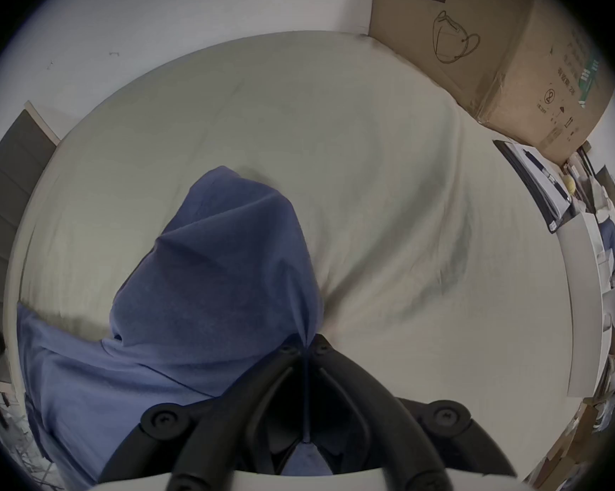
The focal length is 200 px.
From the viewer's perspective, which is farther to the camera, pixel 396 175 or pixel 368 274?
pixel 396 175

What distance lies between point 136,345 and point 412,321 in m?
0.20

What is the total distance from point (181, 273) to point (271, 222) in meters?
0.07

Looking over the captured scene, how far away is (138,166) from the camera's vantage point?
0.16 meters

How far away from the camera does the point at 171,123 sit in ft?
0.61

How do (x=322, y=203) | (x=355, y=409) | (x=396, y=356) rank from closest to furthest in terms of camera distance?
1. (x=355, y=409)
2. (x=396, y=356)
3. (x=322, y=203)

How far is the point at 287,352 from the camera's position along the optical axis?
0.08m

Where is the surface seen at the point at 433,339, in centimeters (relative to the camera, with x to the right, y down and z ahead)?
(7.9, 5.8, 10.1)

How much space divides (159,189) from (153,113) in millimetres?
200

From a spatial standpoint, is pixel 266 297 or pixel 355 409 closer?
pixel 355 409

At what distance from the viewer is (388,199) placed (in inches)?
5.40

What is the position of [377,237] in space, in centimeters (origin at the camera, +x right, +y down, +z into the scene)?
(4.5, -0.5, 12.6)

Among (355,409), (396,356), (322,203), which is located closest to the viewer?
(355,409)

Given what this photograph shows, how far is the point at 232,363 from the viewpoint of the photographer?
0.343 feet

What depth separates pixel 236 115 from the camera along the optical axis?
18.0cm

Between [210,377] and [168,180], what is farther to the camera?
[168,180]

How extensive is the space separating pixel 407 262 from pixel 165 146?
0.840 ft

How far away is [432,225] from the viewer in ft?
0.42

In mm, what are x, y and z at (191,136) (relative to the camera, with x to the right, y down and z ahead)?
(-122, -117, 170)

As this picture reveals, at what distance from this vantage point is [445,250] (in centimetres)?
12.3

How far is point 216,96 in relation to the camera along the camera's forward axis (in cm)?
20.3

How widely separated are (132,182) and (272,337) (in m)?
0.21

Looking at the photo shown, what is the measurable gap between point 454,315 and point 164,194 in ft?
0.80
